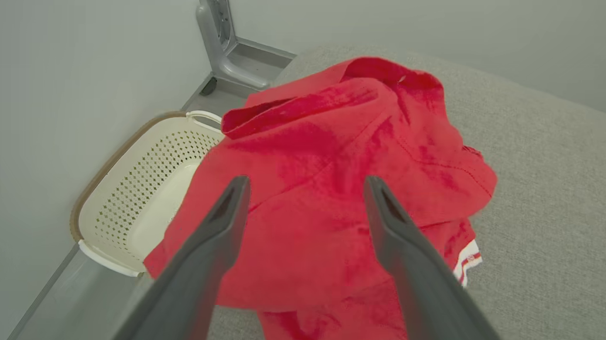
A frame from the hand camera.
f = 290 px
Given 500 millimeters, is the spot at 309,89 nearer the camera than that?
yes
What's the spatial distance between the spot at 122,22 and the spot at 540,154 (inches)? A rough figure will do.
Roughly 23 inches.
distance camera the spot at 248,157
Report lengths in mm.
Maybe 193 millimeters.
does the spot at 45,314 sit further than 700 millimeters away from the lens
no
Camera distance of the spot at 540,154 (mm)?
About 277 millimeters.
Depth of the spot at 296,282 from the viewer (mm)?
It's 146 millimeters away.
